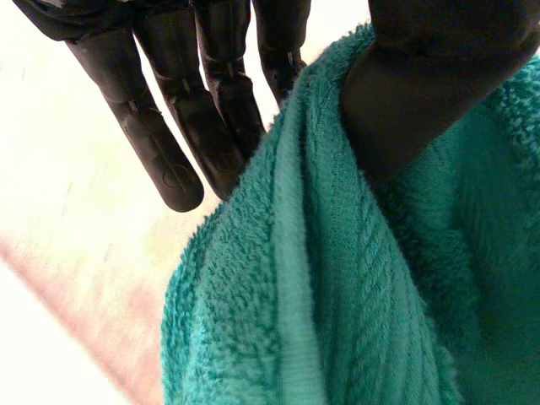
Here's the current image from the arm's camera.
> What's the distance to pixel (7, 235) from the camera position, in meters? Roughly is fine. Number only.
0.50
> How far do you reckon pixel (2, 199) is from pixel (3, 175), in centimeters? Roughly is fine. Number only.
4
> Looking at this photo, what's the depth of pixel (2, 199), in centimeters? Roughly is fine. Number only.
50
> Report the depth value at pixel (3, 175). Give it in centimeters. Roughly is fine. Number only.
51
